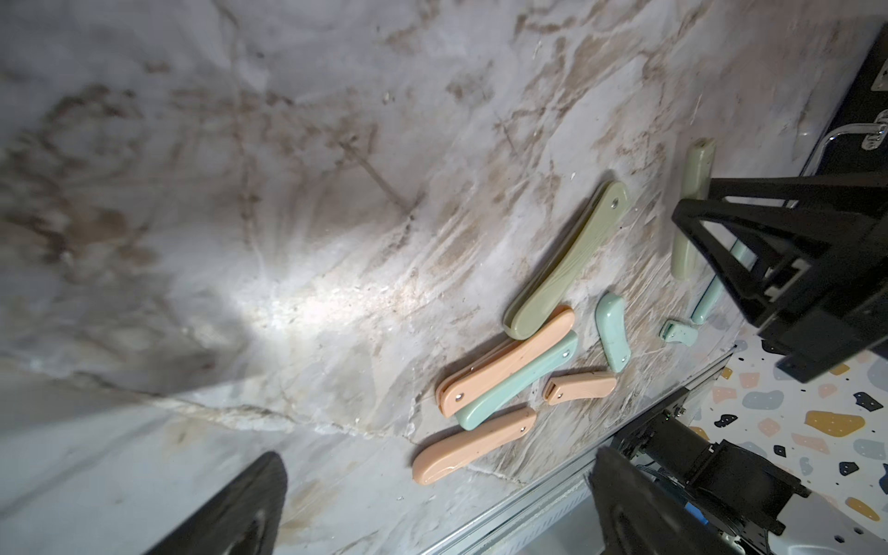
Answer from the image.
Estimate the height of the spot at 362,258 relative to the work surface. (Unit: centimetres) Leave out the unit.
0.0
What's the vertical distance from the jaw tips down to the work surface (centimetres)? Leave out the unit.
5.5
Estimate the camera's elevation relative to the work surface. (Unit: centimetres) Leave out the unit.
10.5
